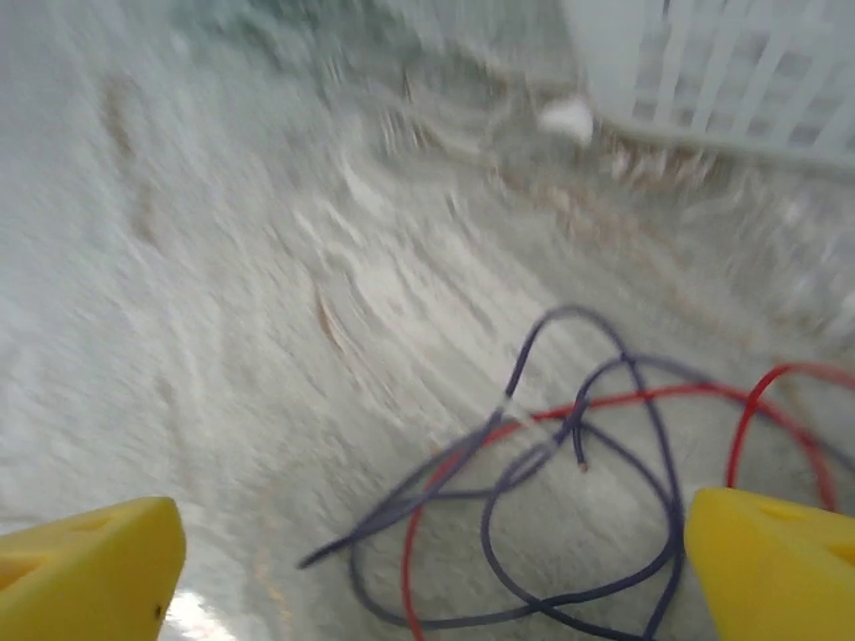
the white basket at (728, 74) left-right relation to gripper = Right.
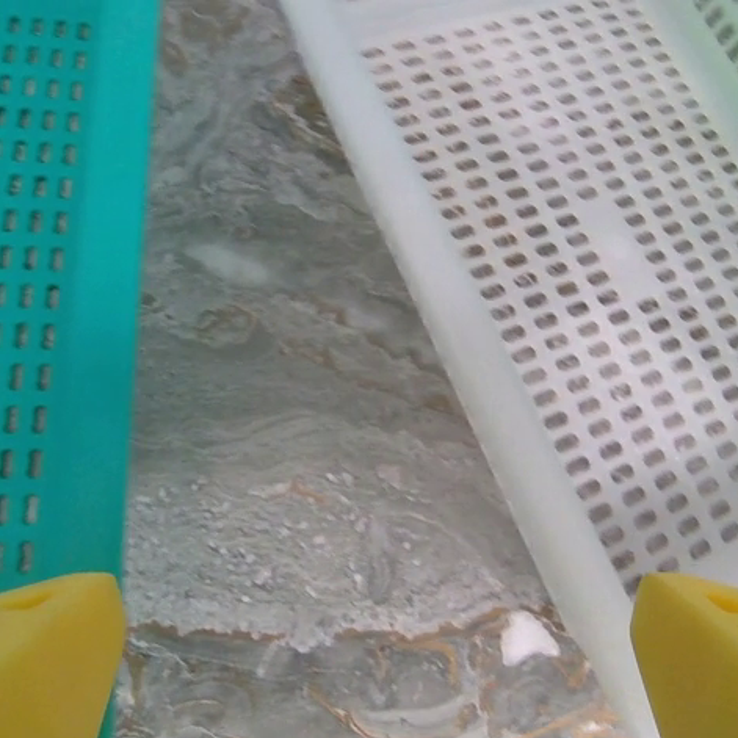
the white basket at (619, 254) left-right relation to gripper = Right.
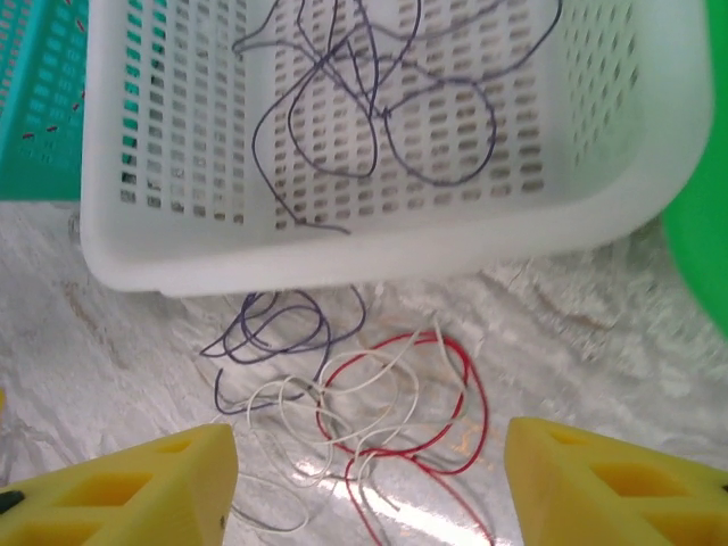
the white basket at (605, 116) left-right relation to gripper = Right.
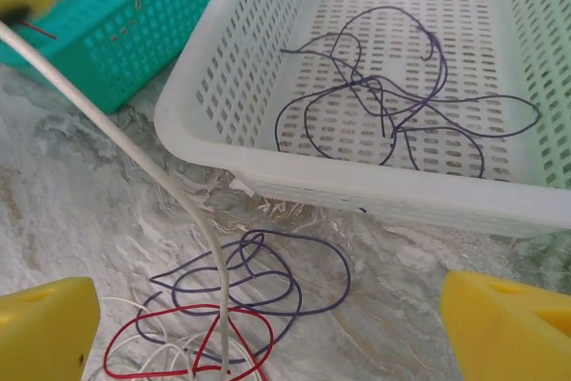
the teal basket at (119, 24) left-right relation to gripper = Left.
